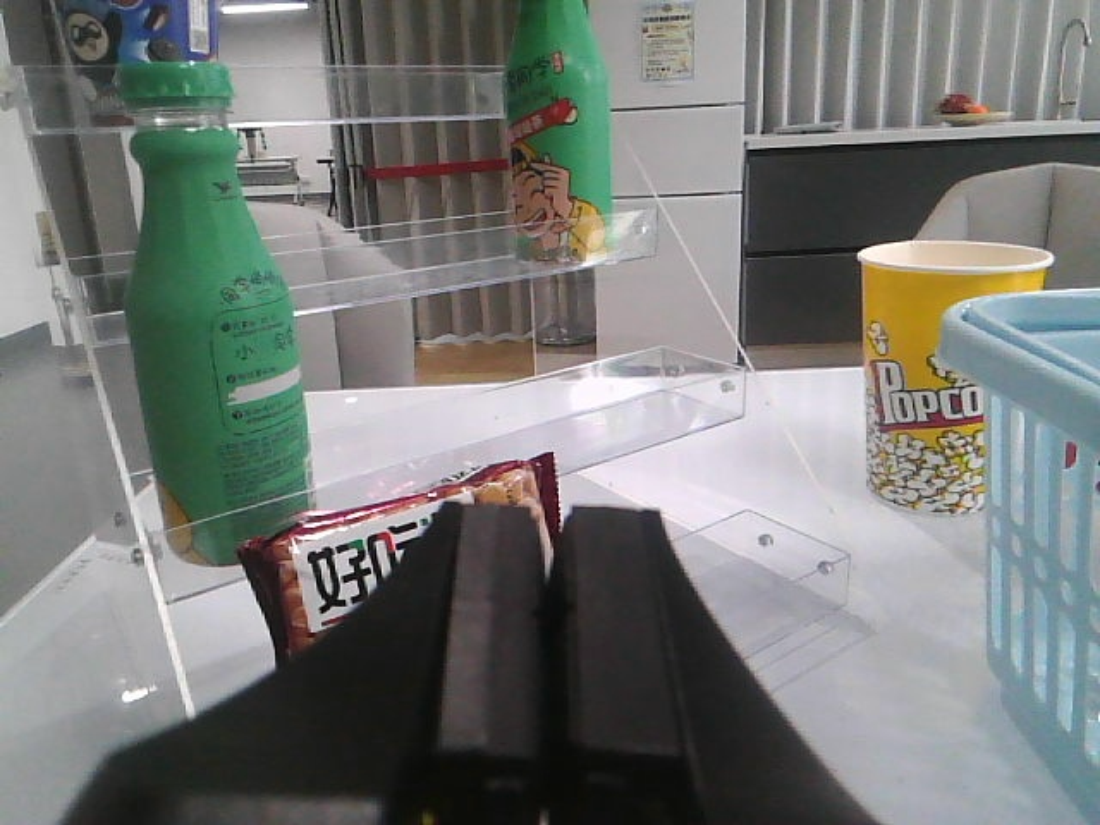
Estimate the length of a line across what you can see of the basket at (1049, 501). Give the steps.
Real span ≈ 19.3 cm
Edge pixels: (1019, 294), (1019, 715)
Span in pixels = 715 − 294 = 421 px
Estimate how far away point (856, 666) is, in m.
0.441
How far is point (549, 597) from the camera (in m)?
0.096
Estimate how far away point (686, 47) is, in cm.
328.3
